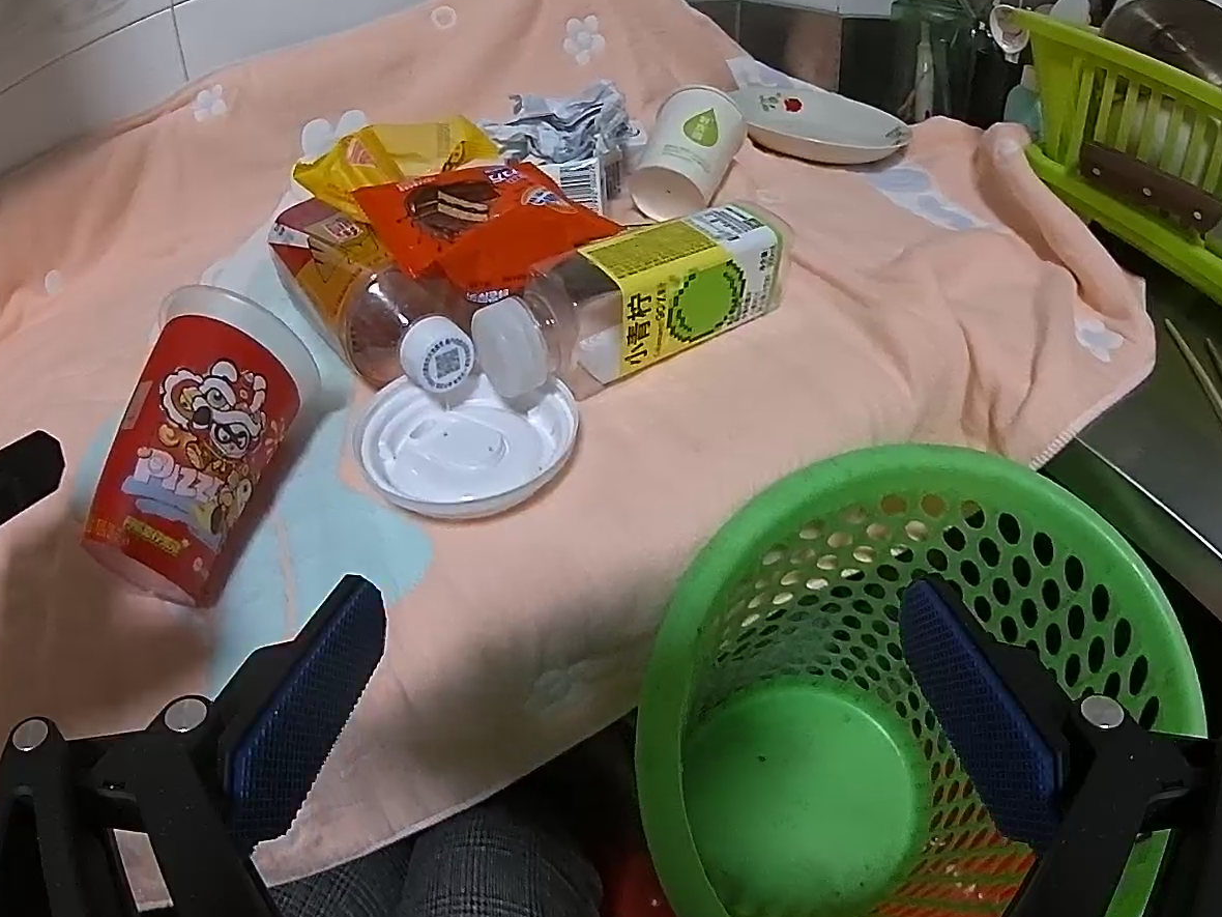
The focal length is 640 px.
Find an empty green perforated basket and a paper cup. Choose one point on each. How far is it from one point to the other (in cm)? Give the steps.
Empty green perforated basket: at (846, 744), depth ≈ 39.6 cm
Paper cup: at (691, 148), depth ≈ 38.7 cm
Gap across the image ≈ 42.9 cm
Depth gap = 39.6 - 38.7 = 0.9 cm
Distance = sqrt(gap across the image^2 + depth gap^2) = sqrt(42.9^2 + 0.9^2) = 42.9 cm
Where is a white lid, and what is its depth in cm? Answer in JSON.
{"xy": [468, 449], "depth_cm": 25.9}
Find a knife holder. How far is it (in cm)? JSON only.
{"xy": [987, 80], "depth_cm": 54.6}
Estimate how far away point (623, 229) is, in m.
0.315
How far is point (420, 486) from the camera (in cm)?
24.0
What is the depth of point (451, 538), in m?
0.236
